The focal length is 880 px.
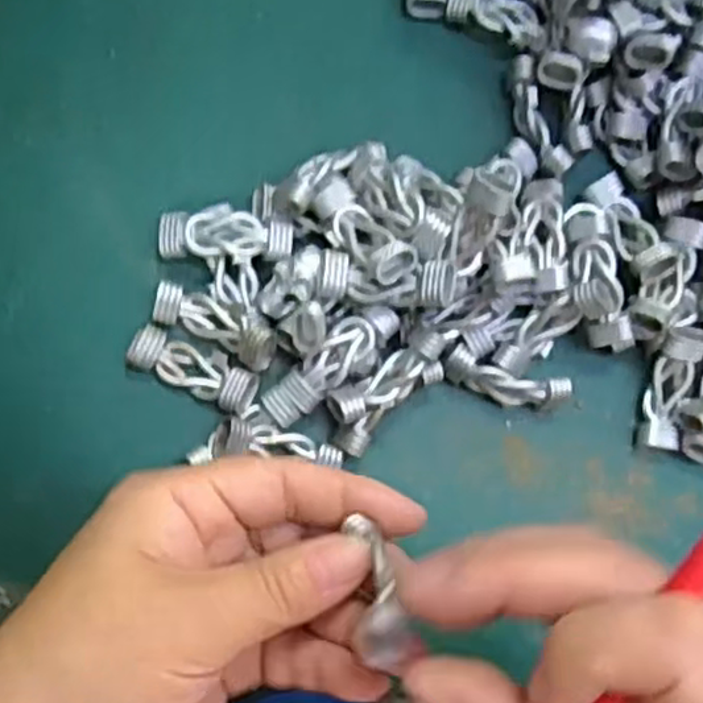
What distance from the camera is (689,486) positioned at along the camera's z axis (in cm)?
33.1

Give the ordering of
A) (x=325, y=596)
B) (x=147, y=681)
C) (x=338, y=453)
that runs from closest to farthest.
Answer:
(x=147, y=681) < (x=325, y=596) < (x=338, y=453)

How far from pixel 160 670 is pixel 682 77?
27.6cm

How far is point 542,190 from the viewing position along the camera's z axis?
1.085ft

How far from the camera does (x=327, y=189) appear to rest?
0.308 meters

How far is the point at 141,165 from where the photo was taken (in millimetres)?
321

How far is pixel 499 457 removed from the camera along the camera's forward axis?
1.056 feet

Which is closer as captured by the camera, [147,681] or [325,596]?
[147,681]

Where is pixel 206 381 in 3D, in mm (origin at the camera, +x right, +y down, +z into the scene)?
(-51, 11, 307)

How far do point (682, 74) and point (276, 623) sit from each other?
0.247 metres

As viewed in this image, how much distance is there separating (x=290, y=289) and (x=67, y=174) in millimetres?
93

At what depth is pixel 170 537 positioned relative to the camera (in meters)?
0.229

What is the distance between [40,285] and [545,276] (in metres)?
0.179

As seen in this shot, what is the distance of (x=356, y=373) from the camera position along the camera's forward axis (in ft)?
1.018

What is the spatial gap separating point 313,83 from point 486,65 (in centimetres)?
6.6

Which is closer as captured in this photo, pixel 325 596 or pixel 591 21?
pixel 325 596

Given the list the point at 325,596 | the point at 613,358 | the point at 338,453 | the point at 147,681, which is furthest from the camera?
the point at 613,358

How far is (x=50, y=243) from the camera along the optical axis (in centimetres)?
31.5

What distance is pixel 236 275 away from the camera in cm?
30.8

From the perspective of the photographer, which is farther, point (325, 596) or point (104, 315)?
point (104, 315)

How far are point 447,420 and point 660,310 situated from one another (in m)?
0.084

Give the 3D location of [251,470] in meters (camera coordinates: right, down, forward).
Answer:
(-0.029, 0.034, 0.247)

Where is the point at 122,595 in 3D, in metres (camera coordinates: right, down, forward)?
(-0.057, 0.060, 0.211)
